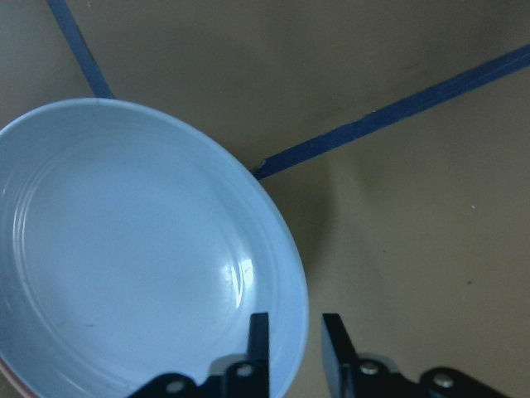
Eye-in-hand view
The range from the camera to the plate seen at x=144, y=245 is 0.22 m.
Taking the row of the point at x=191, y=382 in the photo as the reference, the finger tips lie above it.
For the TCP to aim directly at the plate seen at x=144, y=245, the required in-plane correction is 0.08 m left and 0.03 m up.
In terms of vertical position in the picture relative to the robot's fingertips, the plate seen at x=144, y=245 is further up.
